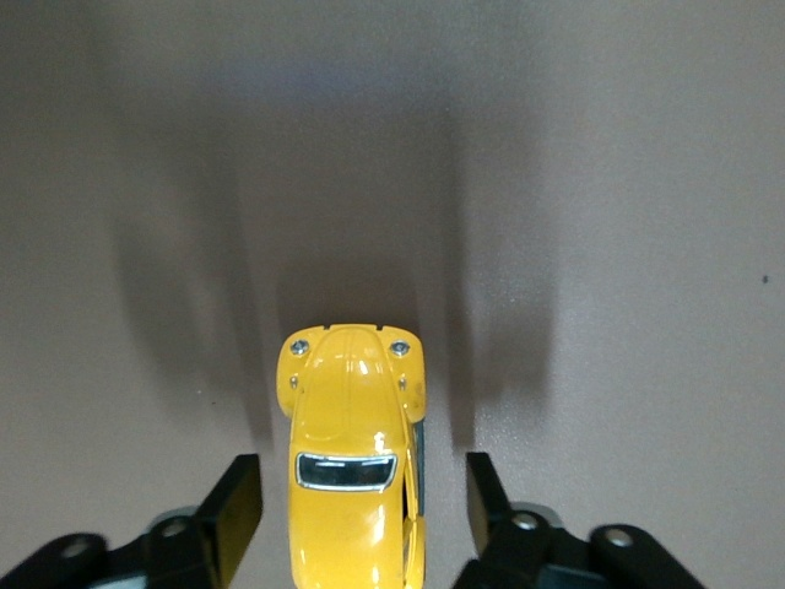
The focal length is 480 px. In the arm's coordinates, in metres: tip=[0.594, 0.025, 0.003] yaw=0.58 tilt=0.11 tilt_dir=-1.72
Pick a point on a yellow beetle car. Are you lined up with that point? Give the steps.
Yellow beetle car: pixel (350, 381)
Spot straight below the gripper: (364, 469)
Gap right in the image ≈ 0.000 m
Gap up in the image ≈ 0.043 m
Image right, in the arm's axes = (cos(yaw), sin(yaw)) = (cos(0.58), sin(0.58)) = (0.836, 0.548)
Image up, in the arm's axes = (-sin(yaw), cos(yaw)) = (-0.548, 0.836)
Move = gap right × image right + gap up × image up = 0.000 × (0.836, 0.548) + 0.043 × (-0.548, 0.836) = (-0.024, 0.036) m
Target = tip + move = (0.594, 0.025) + (-0.024, 0.036) = (0.570, 0.061) m
Length of the move = √((-0.024)² + 0.036²) = 0.043 m
Lined up (within 0.02 m)? 0.043 ≥ 0.02, so no
